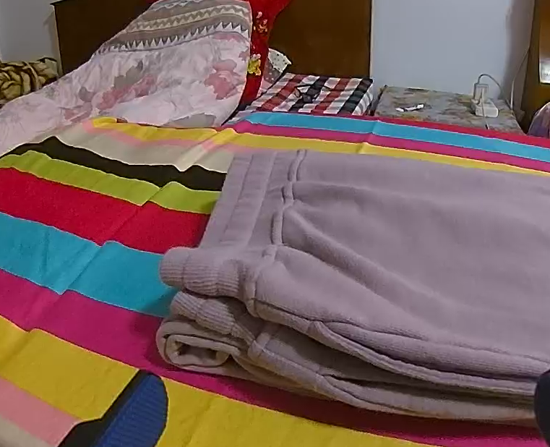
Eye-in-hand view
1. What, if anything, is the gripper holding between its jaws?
Nothing, the jaws are apart
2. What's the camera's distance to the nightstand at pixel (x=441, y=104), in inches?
55.5in
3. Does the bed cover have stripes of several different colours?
Yes, it's multicoloured
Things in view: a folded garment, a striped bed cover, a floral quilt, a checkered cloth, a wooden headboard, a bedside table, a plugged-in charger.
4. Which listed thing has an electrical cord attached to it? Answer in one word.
Charger
